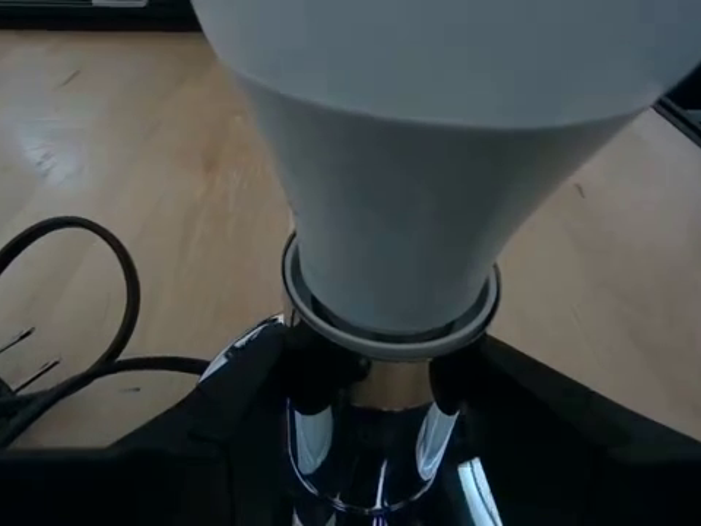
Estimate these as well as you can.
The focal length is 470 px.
Operator: From this vantage point, how far off is the spot at pixel (673, 129) in metres?
Robot: 0.310 meters
Operator: Please report the distance between the lens and the spot at pixel (143, 34). Measure in metres.
Robot: 0.408 meters
Operator: For this photo, is the spot at pixel (139, 336) or the spot at pixel (561, 418) closer to the camera?
Robot: the spot at pixel (561, 418)
Operator: Which is more close to camera, the spot at pixel (88, 152) or the spot at pixel (548, 371)?
Robot: the spot at pixel (548, 371)
Operator: How far back from the lens is the spot at pixel (478, 319) in metres?
Robot: 0.084 meters
